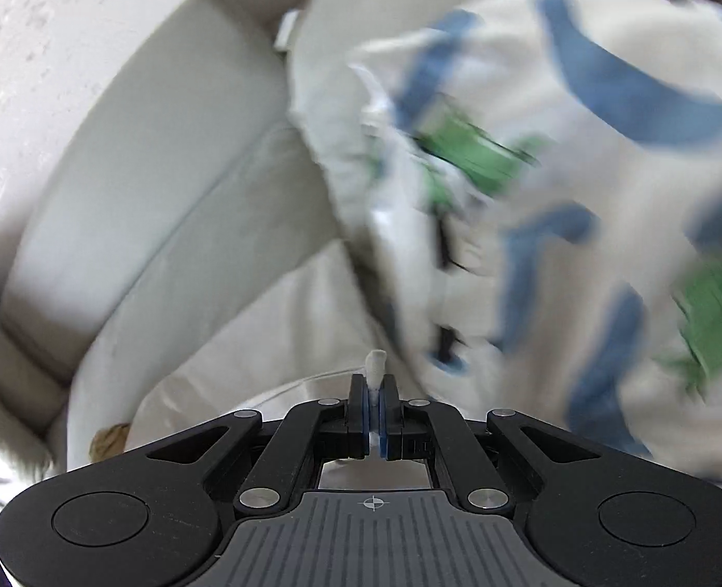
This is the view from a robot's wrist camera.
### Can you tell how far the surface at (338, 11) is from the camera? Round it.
Approx. 35 cm

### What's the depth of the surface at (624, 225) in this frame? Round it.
Approx. 11 cm

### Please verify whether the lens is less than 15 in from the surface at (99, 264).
No

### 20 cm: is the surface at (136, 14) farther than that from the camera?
Yes

